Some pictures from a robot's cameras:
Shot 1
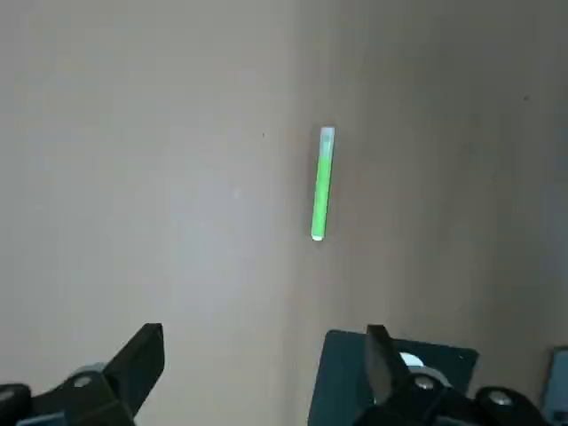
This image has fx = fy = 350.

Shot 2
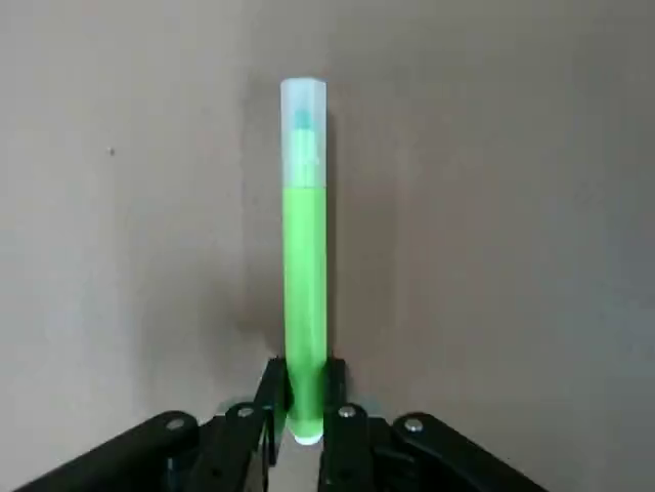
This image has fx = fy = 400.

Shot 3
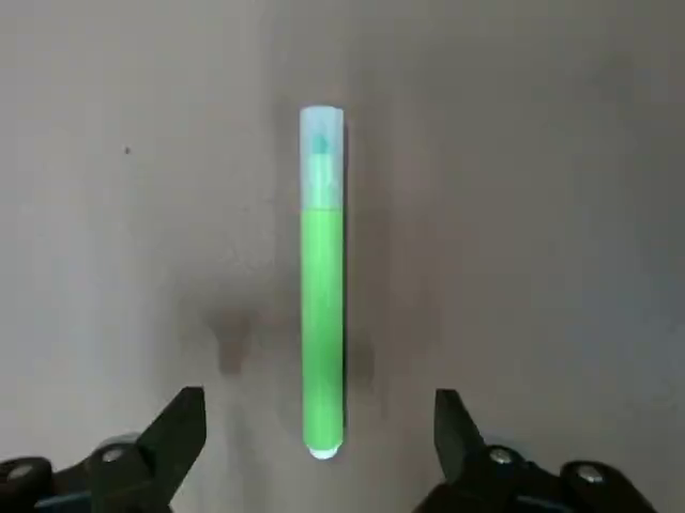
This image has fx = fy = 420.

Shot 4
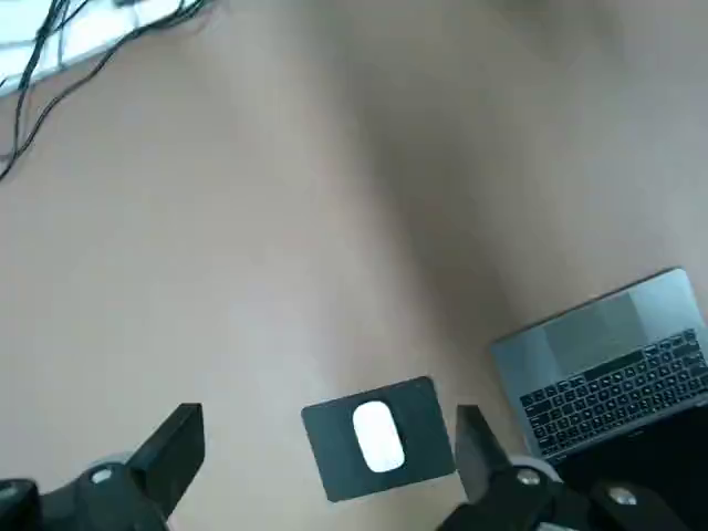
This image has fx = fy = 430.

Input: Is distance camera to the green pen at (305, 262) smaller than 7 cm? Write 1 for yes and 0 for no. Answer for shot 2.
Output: 0
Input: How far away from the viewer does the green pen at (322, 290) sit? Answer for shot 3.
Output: Approximately 15.5 cm.
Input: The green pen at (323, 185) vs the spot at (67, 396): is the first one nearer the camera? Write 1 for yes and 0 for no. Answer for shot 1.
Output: 0
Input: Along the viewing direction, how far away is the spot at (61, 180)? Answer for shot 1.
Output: The camera is 41.1 cm from the spot at (61, 180).
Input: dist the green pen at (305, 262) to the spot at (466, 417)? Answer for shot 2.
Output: Around 9.8 cm, point to point.
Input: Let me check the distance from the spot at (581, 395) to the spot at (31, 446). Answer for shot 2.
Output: I'd say 23.3 cm.
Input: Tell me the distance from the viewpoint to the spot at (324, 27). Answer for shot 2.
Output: 14.0 cm from the camera.
